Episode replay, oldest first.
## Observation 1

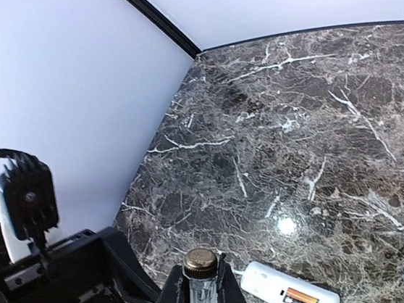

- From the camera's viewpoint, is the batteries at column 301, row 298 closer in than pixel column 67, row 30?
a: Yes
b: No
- a
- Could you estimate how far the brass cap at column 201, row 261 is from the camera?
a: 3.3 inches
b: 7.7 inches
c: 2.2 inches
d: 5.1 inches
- a
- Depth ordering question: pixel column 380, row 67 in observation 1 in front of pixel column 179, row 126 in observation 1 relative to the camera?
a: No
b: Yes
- b
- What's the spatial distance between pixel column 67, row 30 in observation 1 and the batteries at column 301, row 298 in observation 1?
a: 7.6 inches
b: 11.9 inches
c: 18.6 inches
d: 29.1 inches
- d
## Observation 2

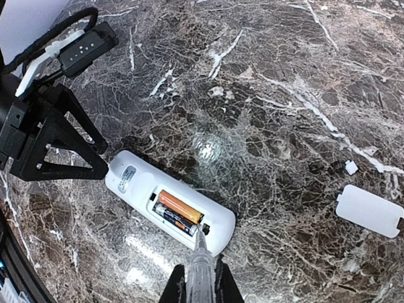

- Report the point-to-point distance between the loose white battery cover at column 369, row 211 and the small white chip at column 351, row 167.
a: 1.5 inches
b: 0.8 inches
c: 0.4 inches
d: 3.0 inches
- a
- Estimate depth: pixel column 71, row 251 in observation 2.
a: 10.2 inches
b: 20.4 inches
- a
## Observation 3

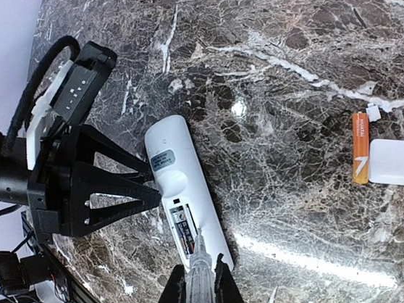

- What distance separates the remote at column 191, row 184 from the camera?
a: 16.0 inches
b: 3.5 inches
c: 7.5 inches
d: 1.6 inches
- c
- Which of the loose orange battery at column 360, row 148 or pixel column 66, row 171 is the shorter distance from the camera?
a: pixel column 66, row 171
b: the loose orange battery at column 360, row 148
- b
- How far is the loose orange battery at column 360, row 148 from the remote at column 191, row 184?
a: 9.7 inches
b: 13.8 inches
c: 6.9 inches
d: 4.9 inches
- d
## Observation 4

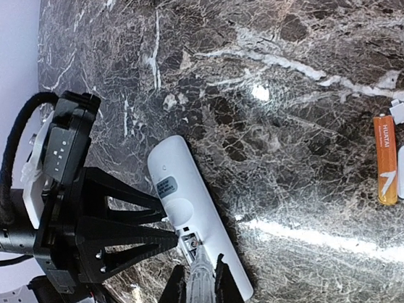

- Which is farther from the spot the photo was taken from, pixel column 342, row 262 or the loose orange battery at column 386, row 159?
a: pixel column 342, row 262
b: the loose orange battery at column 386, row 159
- a
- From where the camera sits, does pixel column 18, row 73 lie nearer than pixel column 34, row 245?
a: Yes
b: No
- b
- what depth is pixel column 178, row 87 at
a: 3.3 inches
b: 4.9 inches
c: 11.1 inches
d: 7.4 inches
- d
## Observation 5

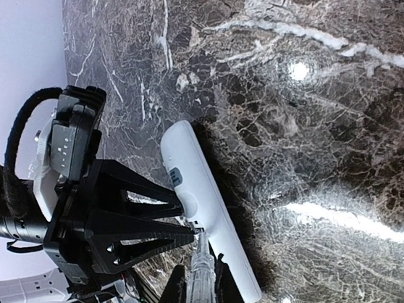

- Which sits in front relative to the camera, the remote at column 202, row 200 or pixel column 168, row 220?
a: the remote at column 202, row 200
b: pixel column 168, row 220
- a
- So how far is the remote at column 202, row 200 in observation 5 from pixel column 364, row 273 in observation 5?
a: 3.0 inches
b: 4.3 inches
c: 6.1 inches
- b
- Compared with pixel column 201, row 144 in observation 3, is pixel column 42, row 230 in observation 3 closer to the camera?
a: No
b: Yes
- b
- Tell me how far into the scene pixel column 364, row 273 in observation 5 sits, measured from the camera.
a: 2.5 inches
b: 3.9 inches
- b
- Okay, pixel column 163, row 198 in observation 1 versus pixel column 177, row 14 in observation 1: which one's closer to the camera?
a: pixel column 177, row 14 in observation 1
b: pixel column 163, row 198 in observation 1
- b
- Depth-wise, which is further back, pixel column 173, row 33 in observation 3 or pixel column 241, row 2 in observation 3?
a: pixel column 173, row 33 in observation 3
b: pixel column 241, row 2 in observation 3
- a
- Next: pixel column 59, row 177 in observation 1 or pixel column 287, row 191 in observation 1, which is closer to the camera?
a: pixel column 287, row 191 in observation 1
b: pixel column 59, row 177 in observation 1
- a
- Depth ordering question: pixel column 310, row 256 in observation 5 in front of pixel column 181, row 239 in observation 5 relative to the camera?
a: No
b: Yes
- b
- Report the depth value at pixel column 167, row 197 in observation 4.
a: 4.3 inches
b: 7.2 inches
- b
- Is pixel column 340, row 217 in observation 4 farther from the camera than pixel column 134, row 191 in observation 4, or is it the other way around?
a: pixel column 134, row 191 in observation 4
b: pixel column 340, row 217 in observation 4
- a
